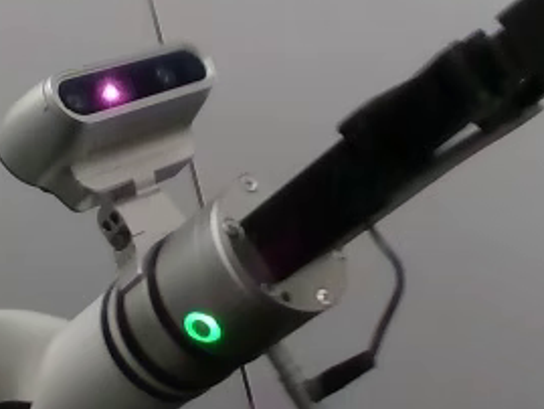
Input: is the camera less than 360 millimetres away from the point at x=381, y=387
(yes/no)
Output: No.
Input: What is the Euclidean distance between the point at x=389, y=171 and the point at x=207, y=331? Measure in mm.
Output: 82
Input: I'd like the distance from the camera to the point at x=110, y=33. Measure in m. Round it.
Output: 0.75
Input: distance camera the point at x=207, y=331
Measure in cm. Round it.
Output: 41
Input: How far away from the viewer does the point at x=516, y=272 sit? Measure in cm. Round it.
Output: 80
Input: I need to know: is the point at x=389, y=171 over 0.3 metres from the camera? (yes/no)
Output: Yes.
